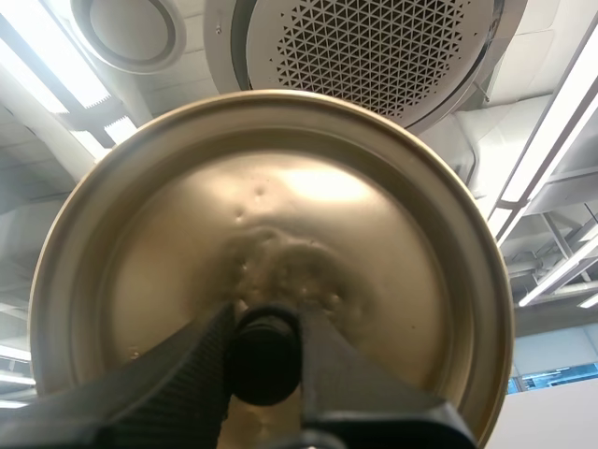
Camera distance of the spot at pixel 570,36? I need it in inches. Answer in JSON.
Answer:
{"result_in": 66.2}
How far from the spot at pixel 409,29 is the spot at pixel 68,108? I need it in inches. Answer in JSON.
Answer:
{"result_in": 43.2}
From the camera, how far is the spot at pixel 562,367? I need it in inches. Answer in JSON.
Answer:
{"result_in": 148.5}
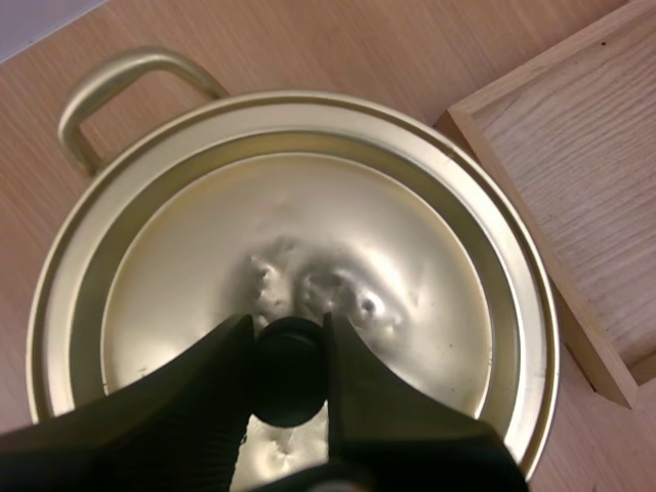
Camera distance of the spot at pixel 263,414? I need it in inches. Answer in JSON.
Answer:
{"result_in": 4.7}
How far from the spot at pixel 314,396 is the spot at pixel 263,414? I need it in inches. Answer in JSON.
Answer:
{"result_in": 0.6}
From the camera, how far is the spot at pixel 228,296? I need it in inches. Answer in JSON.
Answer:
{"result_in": 5.6}
